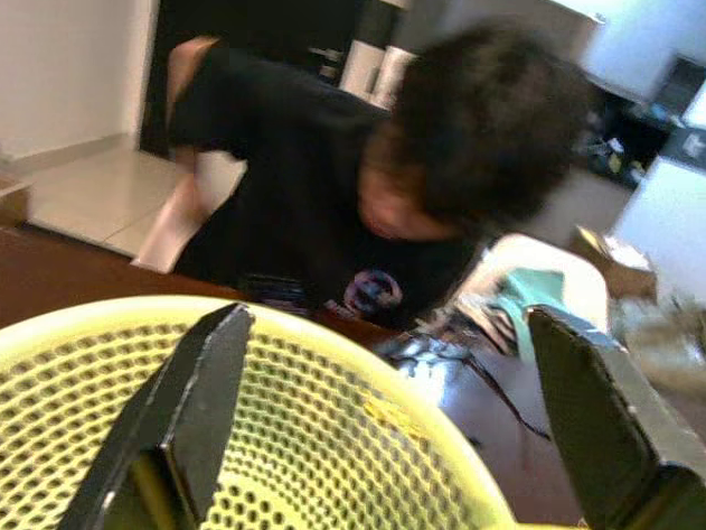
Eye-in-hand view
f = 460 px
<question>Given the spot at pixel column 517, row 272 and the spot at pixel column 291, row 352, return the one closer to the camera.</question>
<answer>The spot at pixel column 291, row 352.</answer>
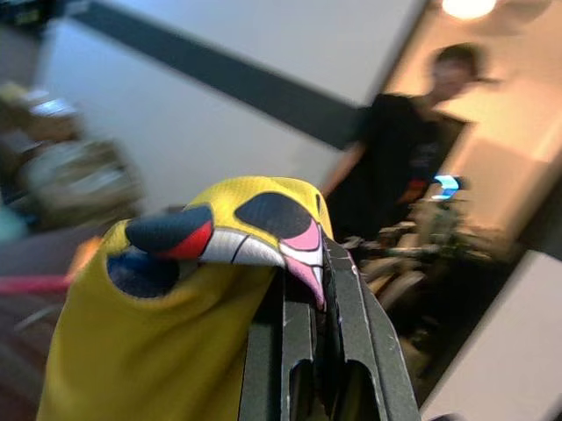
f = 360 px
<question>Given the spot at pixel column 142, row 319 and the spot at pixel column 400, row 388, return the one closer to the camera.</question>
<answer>The spot at pixel column 400, row 388.</answer>
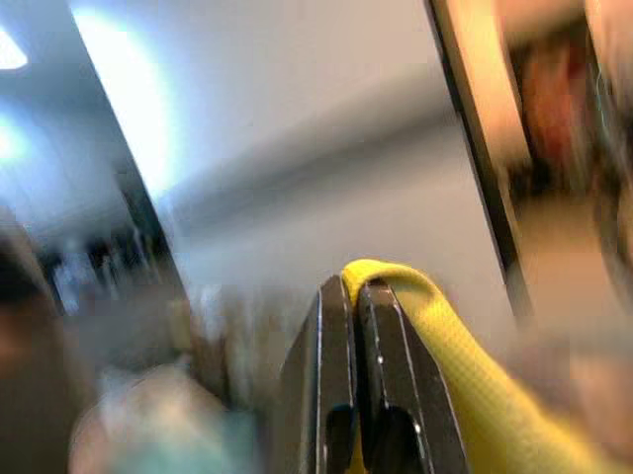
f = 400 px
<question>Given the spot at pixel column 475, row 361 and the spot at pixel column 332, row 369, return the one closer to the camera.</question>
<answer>The spot at pixel column 332, row 369.</answer>
